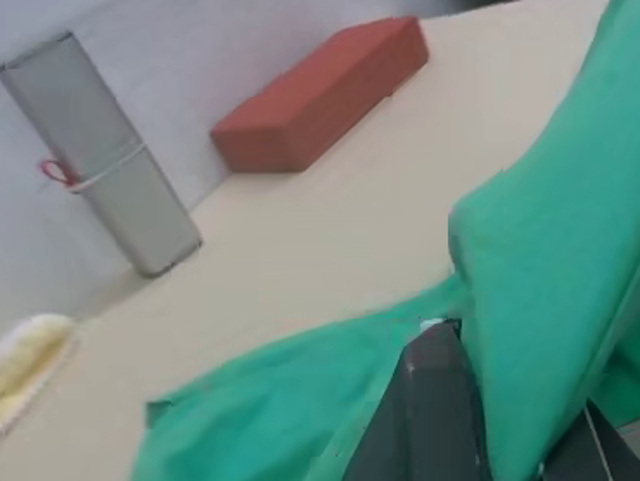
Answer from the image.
[INFO] the surface at (x=99, y=134) z-depth: 22.5 inches.
[INFO] depth to the surface at (x=121, y=18): 26.9 inches.
[INFO] farther of the surface at (x=293, y=42) and the surface at (x=42, y=172): The surface at (x=293, y=42).
[INFO] depth of the surface at (x=343, y=54): 29.7 inches.
[INFO] viewer distance to the surface at (x=172, y=390): 17.5 inches.
[INFO] the surface at (x=199, y=121) z distance from camera: 28.9 inches.
[INFO] the surface at (x=99, y=134) ↔ the surface at (x=199, y=121) distance: 6.9 inches.
[INFO] true distance the surface at (x=121, y=18) to the surface at (x=343, y=54): 8.8 inches.
